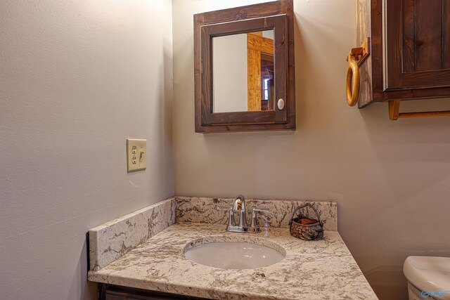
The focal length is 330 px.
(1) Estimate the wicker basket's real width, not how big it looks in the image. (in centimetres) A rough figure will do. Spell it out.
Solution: twelve centimetres
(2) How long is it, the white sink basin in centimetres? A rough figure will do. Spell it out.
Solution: thirty-seven centimetres
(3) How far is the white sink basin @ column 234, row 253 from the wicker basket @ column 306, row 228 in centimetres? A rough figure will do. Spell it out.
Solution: twenty-eight centimetres
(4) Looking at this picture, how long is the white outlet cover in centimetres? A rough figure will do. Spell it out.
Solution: eleven centimetres
